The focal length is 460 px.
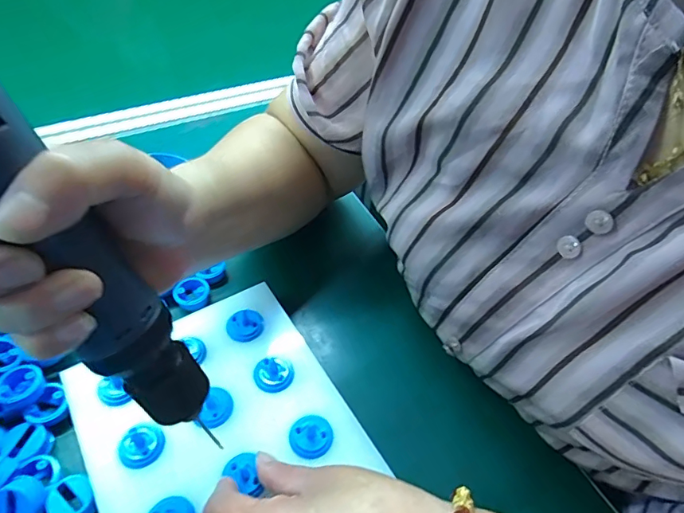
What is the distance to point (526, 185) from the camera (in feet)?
0.74

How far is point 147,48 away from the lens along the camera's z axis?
1607mm

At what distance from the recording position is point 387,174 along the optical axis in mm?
326

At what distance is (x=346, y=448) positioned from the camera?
0.931 feet

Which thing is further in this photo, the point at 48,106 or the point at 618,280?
the point at 48,106

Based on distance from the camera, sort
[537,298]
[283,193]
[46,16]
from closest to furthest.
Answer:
[537,298] → [283,193] → [46,16]

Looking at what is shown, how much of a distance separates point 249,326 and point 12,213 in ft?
0.67

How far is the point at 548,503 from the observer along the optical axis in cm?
27.3

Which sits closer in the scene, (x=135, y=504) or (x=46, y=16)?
(x=135, y=504)

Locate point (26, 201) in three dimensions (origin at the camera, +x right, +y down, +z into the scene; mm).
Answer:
(-96, -17, 142)

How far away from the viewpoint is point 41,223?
0.14m

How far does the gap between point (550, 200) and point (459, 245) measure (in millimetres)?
62

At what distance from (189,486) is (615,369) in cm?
23.2

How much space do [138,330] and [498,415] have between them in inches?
9.67

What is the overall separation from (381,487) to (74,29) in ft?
5.13

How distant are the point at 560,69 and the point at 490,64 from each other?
0.113 feet

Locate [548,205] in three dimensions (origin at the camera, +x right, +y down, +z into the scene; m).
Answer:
(0.097, -0.024, 0.218)

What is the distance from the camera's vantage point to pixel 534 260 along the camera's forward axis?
23.7 cm

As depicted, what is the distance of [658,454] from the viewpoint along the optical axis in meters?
0.21

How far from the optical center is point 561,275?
229 millimetres

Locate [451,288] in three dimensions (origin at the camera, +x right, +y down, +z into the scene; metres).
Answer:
(0.066, 0.020, 0.281)

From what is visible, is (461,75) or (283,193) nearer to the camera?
(461,75)

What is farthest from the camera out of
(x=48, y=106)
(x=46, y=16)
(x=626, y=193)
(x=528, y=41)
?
(x=48, y=106)
